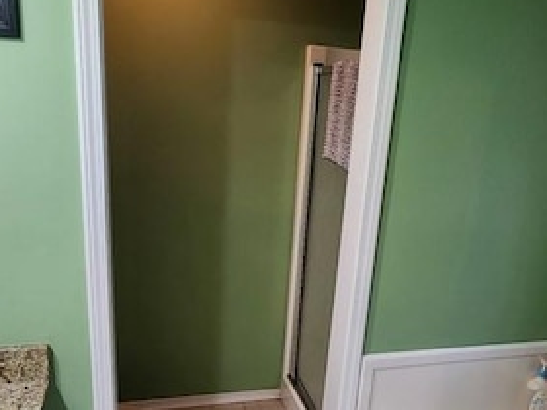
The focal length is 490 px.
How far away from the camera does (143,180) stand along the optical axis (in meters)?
2.27

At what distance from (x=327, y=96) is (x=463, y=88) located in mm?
838

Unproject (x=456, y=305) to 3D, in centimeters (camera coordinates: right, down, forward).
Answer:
(64, 36, 164)

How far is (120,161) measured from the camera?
7.33 feet

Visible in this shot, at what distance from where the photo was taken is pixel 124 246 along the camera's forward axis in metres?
2.31

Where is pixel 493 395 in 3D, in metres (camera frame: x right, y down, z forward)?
(0.84, 0.73, 1.75)

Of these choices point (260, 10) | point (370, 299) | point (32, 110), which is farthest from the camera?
point (260, 10)

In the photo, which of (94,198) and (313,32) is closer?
(94,198)

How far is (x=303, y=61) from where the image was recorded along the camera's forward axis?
231cm

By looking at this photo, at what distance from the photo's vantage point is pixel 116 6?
83.4 inches

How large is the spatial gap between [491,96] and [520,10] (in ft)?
0.81

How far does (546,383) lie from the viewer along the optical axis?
1721 millimetres

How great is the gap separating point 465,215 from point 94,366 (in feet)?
4.06

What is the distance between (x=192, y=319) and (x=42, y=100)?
1.51 meters

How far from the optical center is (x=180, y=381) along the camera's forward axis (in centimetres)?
255

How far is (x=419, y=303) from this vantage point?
1604 millimetres

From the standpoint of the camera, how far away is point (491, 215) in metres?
1.59

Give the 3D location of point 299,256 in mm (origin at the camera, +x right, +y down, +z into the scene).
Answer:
(140, 281, 2477)

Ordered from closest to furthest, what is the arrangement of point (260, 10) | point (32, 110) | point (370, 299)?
point (32, 110) → point (370, 299) → point (260, 10)

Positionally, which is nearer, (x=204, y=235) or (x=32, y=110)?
(x=32, y=110)

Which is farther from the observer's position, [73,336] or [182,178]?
[182,178]

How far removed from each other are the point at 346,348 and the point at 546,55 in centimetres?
110

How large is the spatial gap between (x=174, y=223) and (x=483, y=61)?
1.49 metres
